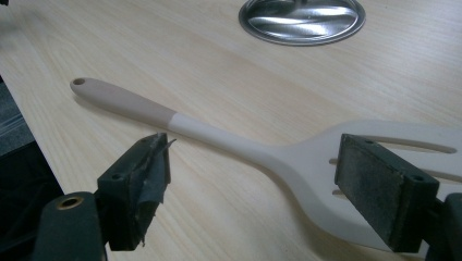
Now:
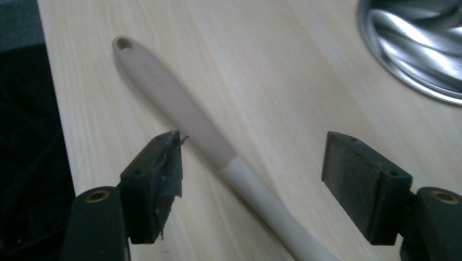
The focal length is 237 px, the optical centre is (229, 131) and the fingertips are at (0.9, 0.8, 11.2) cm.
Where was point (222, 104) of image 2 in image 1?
[162, 95]
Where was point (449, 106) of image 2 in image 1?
[318, 46]
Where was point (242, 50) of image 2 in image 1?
[167, 64]
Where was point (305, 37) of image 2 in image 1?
[210, 44]
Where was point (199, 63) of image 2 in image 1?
[138, 79]
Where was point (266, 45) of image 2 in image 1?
[183, 56]
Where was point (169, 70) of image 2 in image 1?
[116, 87]
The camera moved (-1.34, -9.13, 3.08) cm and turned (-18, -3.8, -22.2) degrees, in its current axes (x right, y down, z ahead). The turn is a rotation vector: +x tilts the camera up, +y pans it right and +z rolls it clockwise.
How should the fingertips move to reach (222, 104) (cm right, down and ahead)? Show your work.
In image 1: (162, 95)
Lens distortion: small
Corrected for the turn = (162, 95) rotated by (18, 3.8, 22.2) degrees = (207, -8)
Disparity in y = -8 − 104 = -112 px
Pixels from centre = -8 − 131 = -139 px
Depth = (focal length × move down − pixels from centre × move ahead) / disparity = (237 × (-9.13) − (-139) × 3.08) / (-112) = (-2163.81 − (-428.12)) / (-112) = -1735.69 / (-112) = 15.5 cm
Right of the camera = (x − centre x) × depth / focal length = (222 − 229) × 15.5 / 237 = -0.5 cm
Down from the camera = (y − centre y) × depth / focal length = (104 − 131) × 15.5 / 237 = -1.8 cm
From the fingertips = (right, down, depth) − fingertips = (-0.5, -1.8, 15.5) − (0.9, 0.8, 11.2) = (-1.4, -2.6, 4.3) cm
If I closed now, would that point be between the fingertips? no
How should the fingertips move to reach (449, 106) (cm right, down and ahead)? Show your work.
In image 1: (318, 46)
Lens distortion: small
Corrected for the turn = (318, 46) rotated by (18, 3.8, 22.2) degrees = (399, 0)
Disparity in y = 0 − 106 = -106 px
Pixels from centre = 0 − 131 = -131 px
Depth = (focal length × move down − pixels from centre × move ahead) / disparity = (237 × (-9.13) − (-131) × 3.08) / (-106) = (-2163.81 − (-403.48)) / (-106) = -1760.33 / (-106) = 16.6 cm
Right of the camera = (x − centre x) × depth / focal length = (449 − 229) × 16.6 / 237 = 15.4 cm
Down from the camera = (y − centre y) × depth / focal length = (106 − 131) × 16.6 / 237 = -1.8 cm
From the fingertips = (right, down, depth) − fingertips = (15.4, -1.8, 16.6) − (0.9, 0.8, 11.2) = (14.5, -2.6, 5.4) cm
If I closed now, would that point be between the fingertips? no
